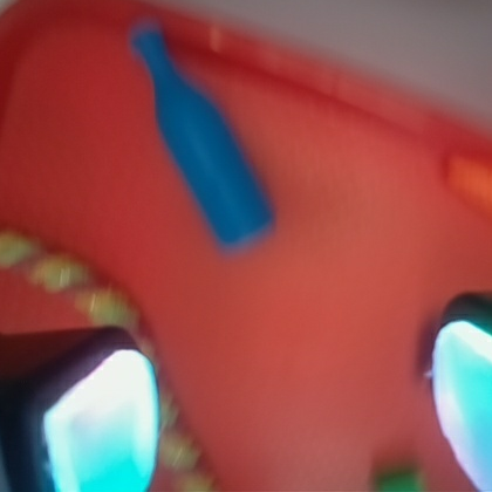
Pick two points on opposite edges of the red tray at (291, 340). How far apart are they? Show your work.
Actual size ≈ 19.3 cm
Edges: (178, 393), (346, 73)
Size in pixels = √((346 - 178)² + (393 - 73)²) = 361 px
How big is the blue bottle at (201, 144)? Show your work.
Actual size ≈ 11.2 cm
Edges: (138, 25), (252, 238)
Size in pixels = √((252 - 138)² + (238 - 25)²) = 242 px
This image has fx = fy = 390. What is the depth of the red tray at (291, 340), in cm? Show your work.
Distance from the camera = focal length · actual size / size in pixels = 390 · 19.3 / 361 = 20.9 cm
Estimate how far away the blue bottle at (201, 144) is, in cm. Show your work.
Distance from the camera = focal length · actual size / size in pixels = 390 · 11.2 / 242 = 18.0 cm
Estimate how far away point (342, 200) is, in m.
0.20
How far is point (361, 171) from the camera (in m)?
0.20
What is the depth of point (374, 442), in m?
0.22
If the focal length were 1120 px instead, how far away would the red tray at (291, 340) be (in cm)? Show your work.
Distance from the camera = focal length · actual size / size in pixels = 1120 · 19.3 / 361 = 59.9 cm
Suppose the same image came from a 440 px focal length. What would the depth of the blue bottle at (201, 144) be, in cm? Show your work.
Distance from the camera = focal length · actual size / size in pixels = 440 · 11.2 / 242 = 20.4 cm
